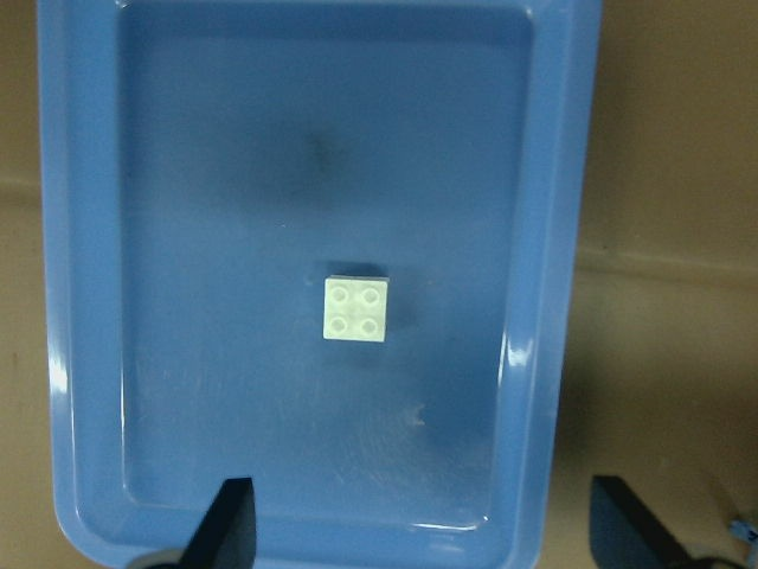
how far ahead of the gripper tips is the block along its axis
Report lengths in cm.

12.7 cm

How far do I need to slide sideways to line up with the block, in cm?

2.8 cm left

